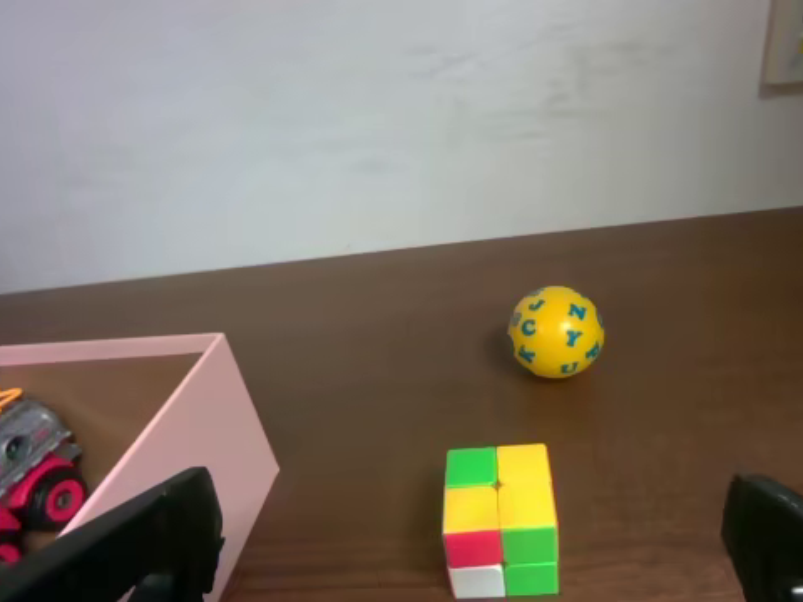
The truck located at 42,487: left or right of the hand? Tell me briefly. Answer: For the truck located at 42,487, it's left.
The box located at 124,412 within 20 centimetres of the fingers' ends? Answer: Nope
How far is it, along the gripper's heading, from the fingertips to the ball located at 556,323? Tell me briefly. Answer: Close to 24.6 centimetres.
Is the colour cube located at 501,517 less than 21 centimetres from the gripper's fingertips? Answer: Yep
How far is the ball located at 556,323 displaced sideways from the gripper fingers? Tell me briefly. Answer: 4.9 centimetres to the right or so.
Distance from the jaw tips to the truck located at 42,487 along the approach axis? Tell me briefly. Answer: I'd say 14.3 centimetres.
